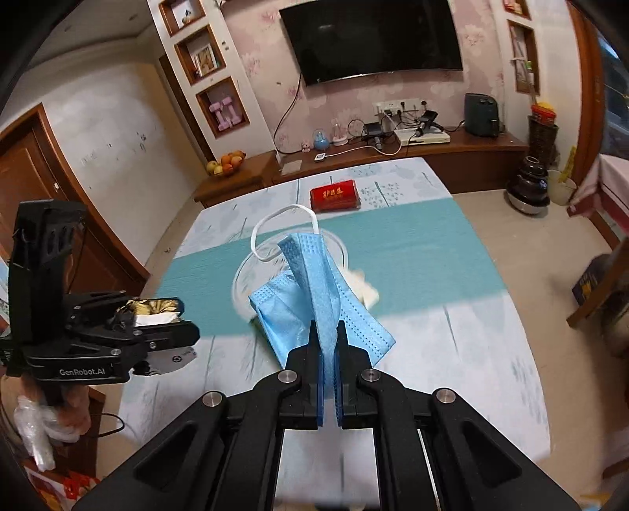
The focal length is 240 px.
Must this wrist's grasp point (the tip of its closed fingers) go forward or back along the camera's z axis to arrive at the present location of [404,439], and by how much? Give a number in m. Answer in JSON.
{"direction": "back", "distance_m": 0.080}

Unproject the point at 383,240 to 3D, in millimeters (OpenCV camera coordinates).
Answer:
(93, -45, 371)

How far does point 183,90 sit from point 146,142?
110.1 cm

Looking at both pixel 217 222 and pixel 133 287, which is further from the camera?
pixel 133 287

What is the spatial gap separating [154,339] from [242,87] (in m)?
1.621

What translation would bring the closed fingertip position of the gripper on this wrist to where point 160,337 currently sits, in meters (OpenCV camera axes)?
(-0.110, 0.009, 0.000)

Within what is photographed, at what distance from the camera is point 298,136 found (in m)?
1.501

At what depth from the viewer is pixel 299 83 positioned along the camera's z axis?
1.214m

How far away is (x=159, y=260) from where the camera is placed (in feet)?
6.361

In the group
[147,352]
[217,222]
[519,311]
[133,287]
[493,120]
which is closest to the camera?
[147,352]

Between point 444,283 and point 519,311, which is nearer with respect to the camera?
point 444,283

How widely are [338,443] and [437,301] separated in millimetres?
202

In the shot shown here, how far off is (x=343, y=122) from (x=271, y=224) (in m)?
1.324

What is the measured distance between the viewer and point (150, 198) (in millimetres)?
1909

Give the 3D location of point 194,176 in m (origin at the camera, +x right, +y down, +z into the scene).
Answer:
(-1.608, -1.141, 2.528)

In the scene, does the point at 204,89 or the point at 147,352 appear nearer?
the point at 147,352

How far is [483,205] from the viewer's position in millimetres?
1295

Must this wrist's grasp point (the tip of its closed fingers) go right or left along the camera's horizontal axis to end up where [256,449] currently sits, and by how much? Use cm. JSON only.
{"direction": "left", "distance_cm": 1.9}

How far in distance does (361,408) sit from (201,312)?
375mm

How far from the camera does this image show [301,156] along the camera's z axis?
148.9 cm

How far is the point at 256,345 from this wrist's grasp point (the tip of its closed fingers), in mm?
208

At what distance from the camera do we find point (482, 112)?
1.078 metres

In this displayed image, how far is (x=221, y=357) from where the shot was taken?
302mm

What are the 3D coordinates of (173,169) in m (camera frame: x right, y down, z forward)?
(-1.703, -1.123, 2.168)

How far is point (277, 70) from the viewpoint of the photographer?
1139mm

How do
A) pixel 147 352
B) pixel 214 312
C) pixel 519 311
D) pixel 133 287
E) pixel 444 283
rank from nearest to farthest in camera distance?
1. pixel 147 352
2. pixel 444 283
3. pixel 214 312
4. pixel 519 311
5. pixel 133 287

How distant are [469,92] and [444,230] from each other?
167.3 centimetres
